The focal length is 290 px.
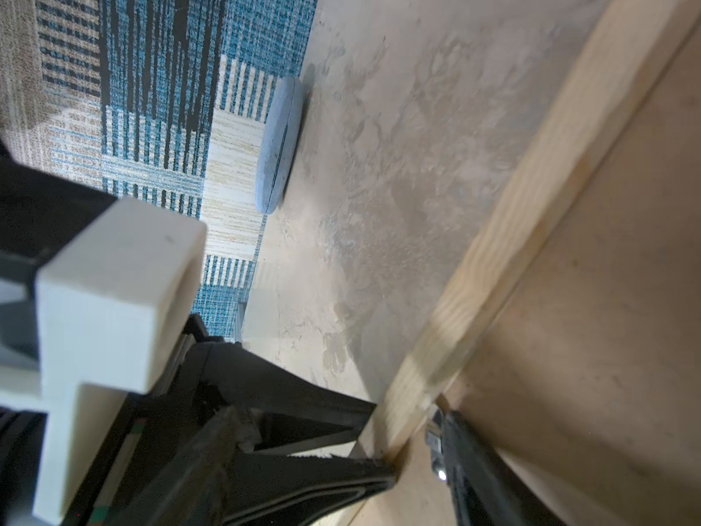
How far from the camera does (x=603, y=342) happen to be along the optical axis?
0.076 m

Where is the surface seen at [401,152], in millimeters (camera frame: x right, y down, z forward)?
(28, -57, 163)

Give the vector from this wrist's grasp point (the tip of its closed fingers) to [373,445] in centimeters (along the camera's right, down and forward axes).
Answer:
(1.5, 2.8, 4.1)

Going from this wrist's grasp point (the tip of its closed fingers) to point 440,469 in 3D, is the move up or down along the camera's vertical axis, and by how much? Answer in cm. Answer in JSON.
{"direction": "down", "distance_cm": 2.1}

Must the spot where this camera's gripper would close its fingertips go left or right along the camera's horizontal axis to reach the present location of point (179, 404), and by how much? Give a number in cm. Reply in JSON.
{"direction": "left", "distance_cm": 6.2}

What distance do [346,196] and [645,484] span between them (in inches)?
7.55

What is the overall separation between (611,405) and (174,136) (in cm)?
55.3

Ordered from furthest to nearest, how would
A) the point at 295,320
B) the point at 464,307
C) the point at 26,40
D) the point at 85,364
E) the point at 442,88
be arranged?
the point at 26,40
the point at 295,320
the point at 442,88
the point at 464,307
the point at 85,364

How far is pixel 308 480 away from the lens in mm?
108

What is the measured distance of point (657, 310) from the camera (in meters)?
0.068

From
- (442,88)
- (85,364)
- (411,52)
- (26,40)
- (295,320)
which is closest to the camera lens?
(85,364)

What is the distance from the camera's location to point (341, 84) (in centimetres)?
25.3

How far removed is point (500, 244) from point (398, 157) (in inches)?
3.64

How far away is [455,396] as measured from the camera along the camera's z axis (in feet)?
0.364

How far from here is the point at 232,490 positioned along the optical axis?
0.097 meters

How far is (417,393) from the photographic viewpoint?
11.4 centimetres

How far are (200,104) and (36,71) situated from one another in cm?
19.3

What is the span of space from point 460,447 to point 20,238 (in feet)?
0.354

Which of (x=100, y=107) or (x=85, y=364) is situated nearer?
(x=85, y=364)

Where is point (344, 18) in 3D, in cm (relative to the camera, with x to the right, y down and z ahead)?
(-0.6, -20.8, 26.6)

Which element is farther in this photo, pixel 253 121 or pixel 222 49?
pixel 253 121

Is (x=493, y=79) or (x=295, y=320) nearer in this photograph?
(x=493, y=79)

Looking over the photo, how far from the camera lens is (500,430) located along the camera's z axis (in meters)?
0.095

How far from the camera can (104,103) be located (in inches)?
15.86

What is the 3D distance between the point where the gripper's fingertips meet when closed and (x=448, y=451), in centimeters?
3.5

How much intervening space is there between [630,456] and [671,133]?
6.9 cm

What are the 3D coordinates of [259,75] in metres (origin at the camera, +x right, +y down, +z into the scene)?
(-0.141, -0.271, 0.448)
